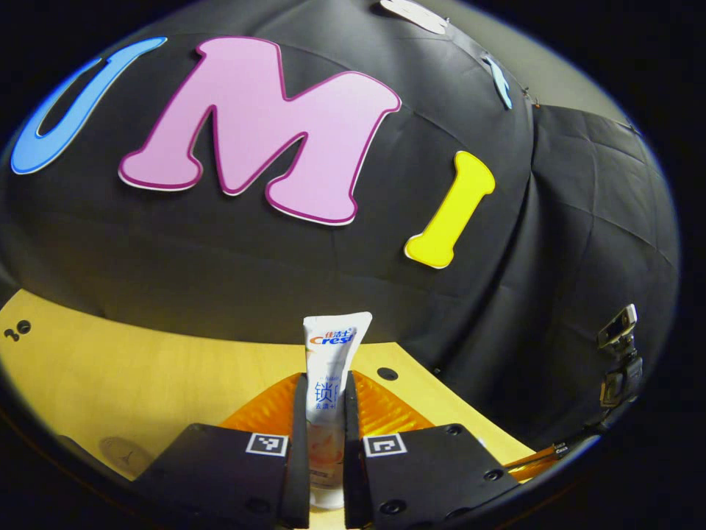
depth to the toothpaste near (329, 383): 12.1cm
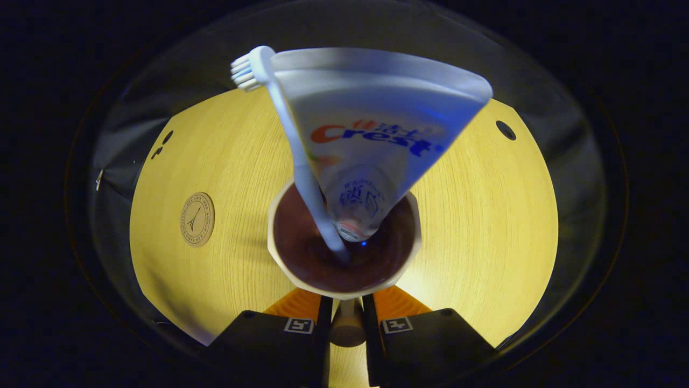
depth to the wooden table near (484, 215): 16.3cm
